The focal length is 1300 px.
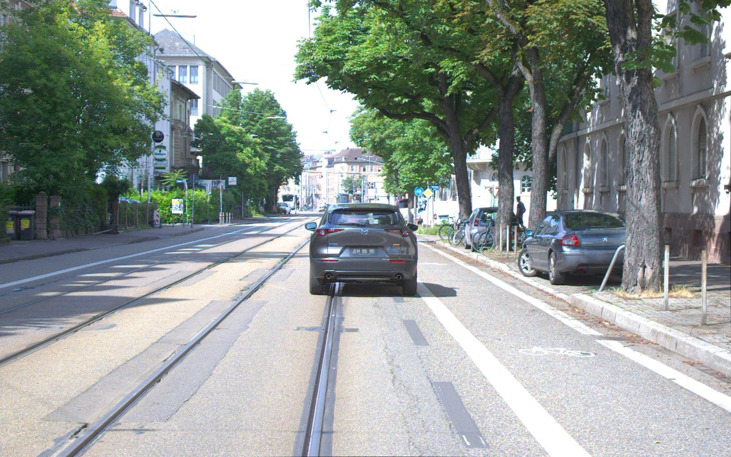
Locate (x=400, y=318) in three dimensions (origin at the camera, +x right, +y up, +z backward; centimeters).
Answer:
(50, -128, -1770)

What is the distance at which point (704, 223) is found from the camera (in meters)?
32.9

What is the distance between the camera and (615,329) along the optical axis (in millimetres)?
17425

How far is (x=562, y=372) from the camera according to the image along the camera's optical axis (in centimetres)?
1243

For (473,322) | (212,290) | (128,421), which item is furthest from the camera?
(212,290)

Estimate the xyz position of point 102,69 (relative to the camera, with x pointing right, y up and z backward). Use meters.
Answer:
(-10.38, 6.10, -52.05)

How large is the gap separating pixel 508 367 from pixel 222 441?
4766 millimetres

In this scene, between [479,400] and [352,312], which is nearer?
[479,400]

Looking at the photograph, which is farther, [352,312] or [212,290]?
[212,290]

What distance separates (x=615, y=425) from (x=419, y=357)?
400cm

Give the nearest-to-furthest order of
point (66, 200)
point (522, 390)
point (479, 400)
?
point (479, 400) → point (522, 390) → point (66, 200)

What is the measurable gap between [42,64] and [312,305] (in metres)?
36.3

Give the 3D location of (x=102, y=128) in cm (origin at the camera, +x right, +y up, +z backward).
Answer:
(-1065, 386, -5336)

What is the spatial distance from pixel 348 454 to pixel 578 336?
28.2 feet

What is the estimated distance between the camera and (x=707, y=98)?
32801 millimetres

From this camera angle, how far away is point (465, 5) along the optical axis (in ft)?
122

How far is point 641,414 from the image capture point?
10.0 metres

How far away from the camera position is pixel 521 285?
2594 cm

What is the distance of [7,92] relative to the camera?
54221 millimetres

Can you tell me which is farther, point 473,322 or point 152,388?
point 473,322

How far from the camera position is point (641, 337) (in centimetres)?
1634

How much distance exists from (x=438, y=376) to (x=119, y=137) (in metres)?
42.5

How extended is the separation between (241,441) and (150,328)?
7.52m
